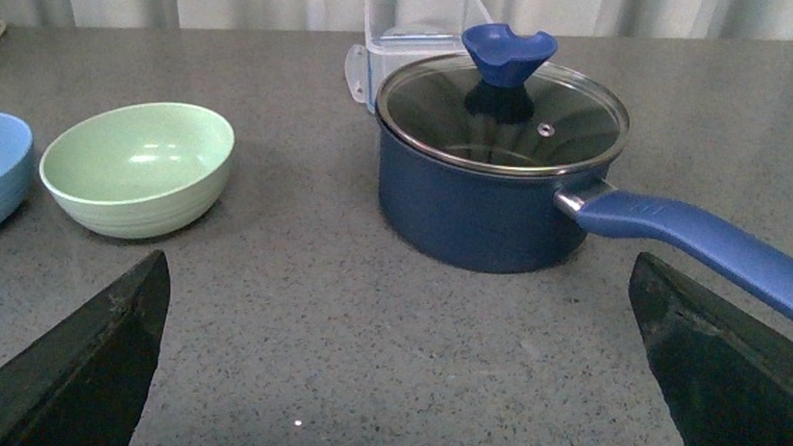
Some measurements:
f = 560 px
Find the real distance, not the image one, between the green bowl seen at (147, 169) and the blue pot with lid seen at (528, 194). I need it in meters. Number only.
0.298
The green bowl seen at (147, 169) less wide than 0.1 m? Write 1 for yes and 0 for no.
0
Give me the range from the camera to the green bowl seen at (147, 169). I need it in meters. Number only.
0.455
